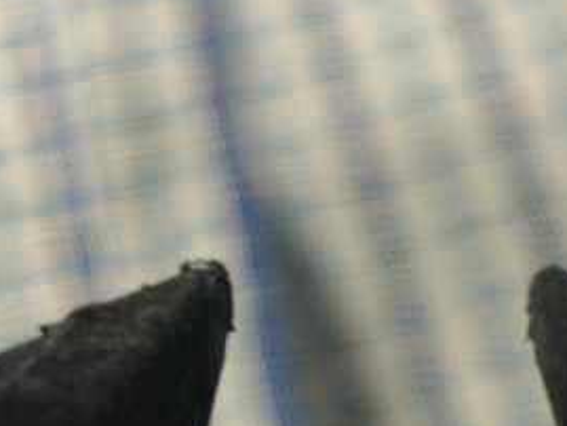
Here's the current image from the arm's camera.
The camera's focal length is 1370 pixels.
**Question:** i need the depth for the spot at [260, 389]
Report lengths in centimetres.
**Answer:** 25.7 centimetres.

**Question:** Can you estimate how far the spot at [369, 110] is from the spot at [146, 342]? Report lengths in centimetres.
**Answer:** Around 15.8 centimetres.

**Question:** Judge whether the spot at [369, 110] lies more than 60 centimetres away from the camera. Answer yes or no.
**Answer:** No.

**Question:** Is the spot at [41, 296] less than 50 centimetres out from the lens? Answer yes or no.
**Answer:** Yes.

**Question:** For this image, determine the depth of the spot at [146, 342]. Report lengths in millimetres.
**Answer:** Roughly 118 millimetres from the viewpoint.

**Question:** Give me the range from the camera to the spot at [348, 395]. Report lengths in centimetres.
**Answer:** It's about 25.4 centimetres away.

